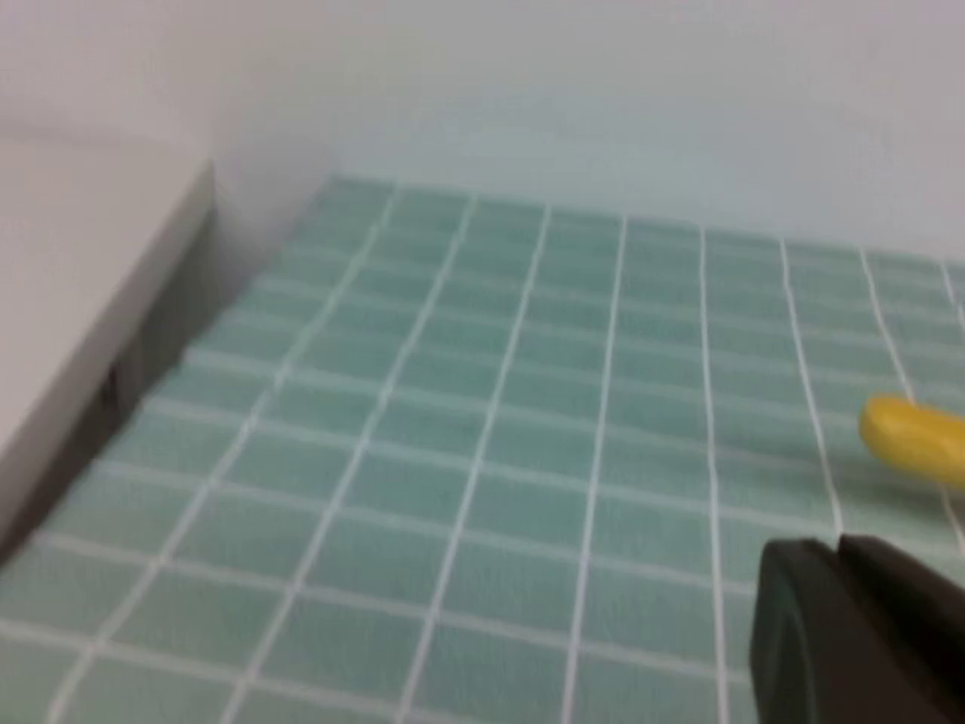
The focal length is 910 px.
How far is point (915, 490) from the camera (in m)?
0.413
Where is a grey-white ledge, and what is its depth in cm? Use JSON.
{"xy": [74, 300], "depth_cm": 49.8}
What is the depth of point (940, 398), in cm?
47.8
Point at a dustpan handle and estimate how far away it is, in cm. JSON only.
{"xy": [914, 438], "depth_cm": 32.8}
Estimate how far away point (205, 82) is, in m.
0.615
